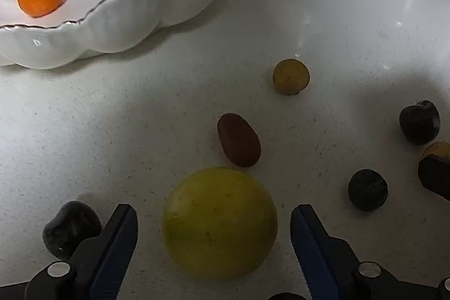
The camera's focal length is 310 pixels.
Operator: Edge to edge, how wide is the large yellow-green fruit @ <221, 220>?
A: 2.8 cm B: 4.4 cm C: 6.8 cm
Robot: B: 4.4 cm
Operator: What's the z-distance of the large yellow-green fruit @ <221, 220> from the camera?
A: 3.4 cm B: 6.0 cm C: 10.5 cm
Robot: C: 10.5 cm
